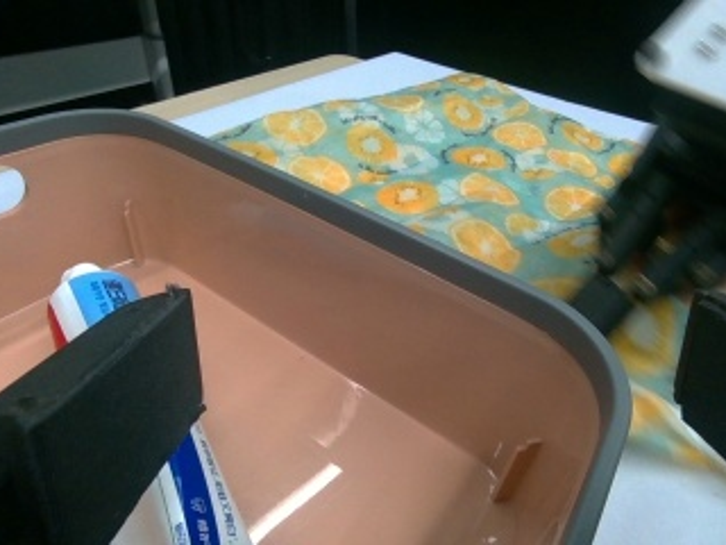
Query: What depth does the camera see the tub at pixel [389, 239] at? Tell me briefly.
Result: Along the camera's viewing axis, the tub at pixel [389, 239] is 18.5 cm out.
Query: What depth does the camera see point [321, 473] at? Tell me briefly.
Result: Along the camera's viewing axis, point [321, 473] is 19.9 cm out.
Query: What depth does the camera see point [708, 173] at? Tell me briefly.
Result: Along the camera's viewing axis, point [708, 173] is 19.3 cm out.
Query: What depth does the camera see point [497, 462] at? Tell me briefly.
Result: Along the camera's viewing axis, point [497, 462] is 19.6 cm out.
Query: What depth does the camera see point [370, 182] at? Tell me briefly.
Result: Along the camera's viewing axis, point [370, 182] is 37.8 cm out.
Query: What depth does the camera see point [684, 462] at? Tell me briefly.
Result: Along the camera's viewing axis, point [684, 462] is 20.8 cm out.
